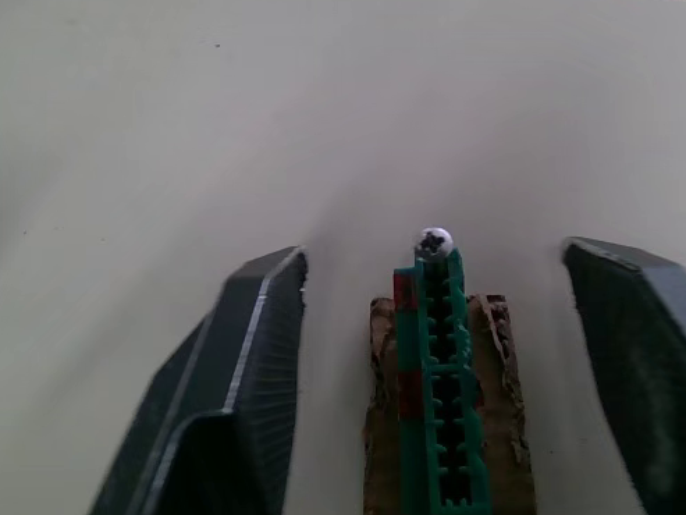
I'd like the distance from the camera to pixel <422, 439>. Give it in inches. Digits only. 3.4
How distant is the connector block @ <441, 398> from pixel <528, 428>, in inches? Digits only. 0.7
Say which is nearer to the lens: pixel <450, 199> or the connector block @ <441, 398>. connector block @ <441, 398>
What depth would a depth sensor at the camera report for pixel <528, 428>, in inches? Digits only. 3.6
